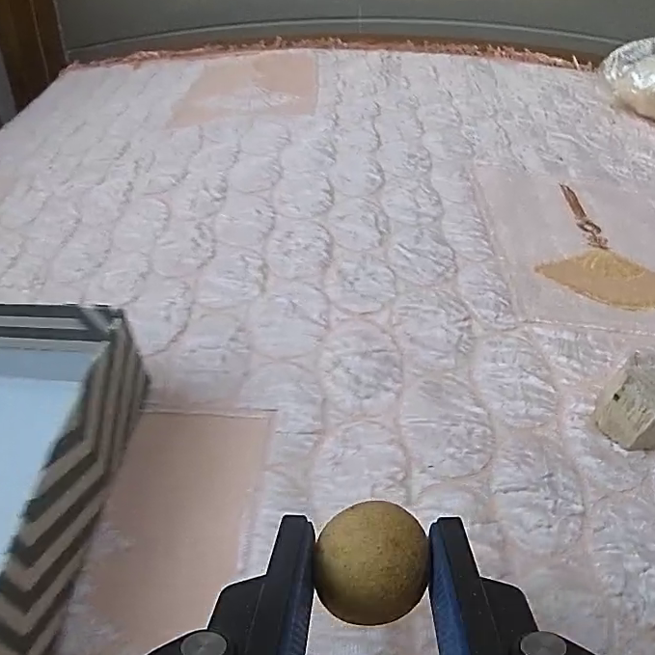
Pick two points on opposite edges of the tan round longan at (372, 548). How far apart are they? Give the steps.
Real size ≈ 2.5 cm
Edges: (372, 500), (372, 626)
Size in pixels = 626 - 500 = 126 px
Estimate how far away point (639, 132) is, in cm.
36.1
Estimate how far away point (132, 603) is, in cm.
14.9
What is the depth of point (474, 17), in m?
0.56
